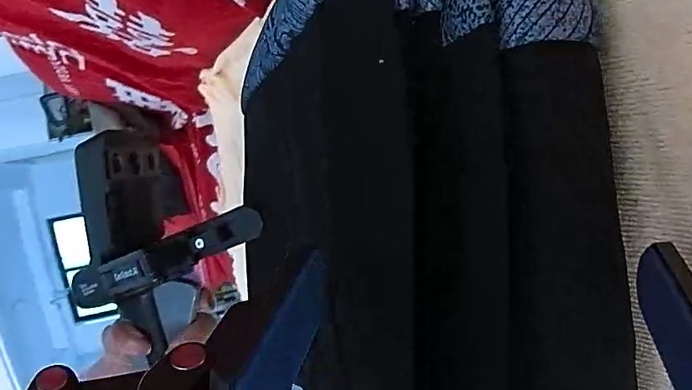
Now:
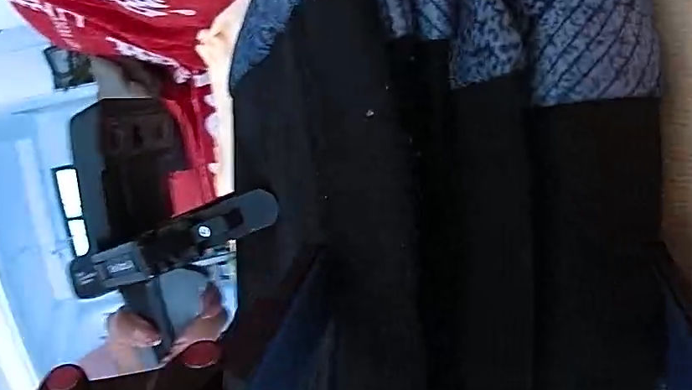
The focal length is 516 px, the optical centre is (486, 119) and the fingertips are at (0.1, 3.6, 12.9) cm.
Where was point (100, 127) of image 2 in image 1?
[103, 154]
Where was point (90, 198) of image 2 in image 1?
[93, 219]
